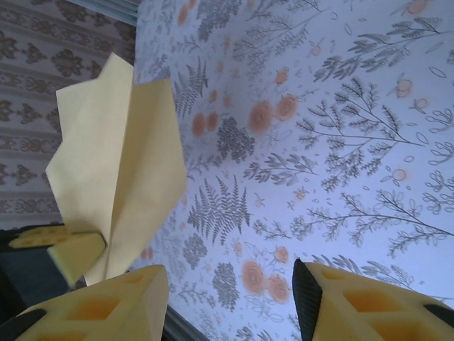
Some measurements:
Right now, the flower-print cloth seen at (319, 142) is 20.8 centimetres from the gripper tips.
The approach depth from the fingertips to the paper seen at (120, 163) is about 12.2 centimetres.
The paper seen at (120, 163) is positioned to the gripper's left.
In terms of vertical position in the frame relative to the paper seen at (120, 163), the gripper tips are further down.
